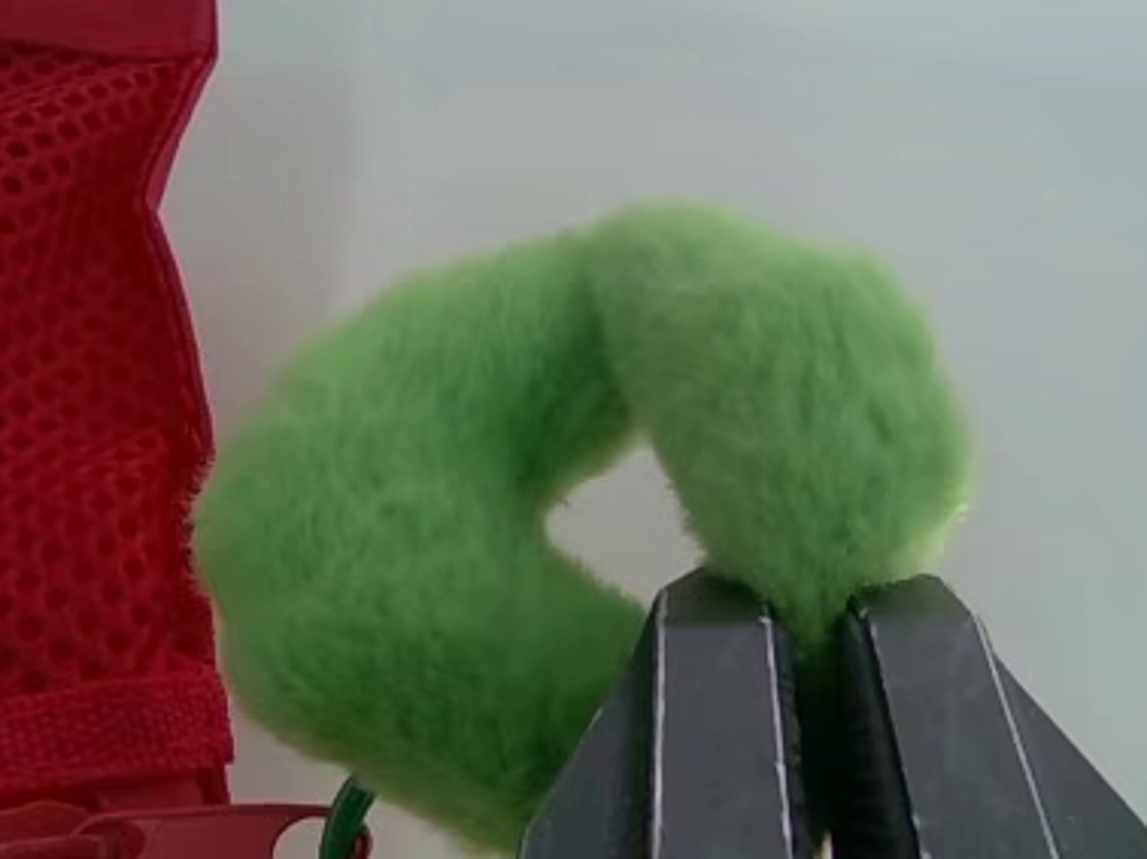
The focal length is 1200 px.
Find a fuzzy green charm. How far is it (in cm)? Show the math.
Location: (414, 632)
Opposite edges: (249, 708), (885, 273)
Size in pixels = √((885 − 249)² + (708 − 273)²) = 771 px
Real size ≈ 6.0 cm
Depth = focal length × real size / size in pixels = 1200 × 6.0 / 771 = 9.3 cm
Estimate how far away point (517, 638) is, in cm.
9.2
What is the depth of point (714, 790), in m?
0.07
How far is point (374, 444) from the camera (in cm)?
9.7
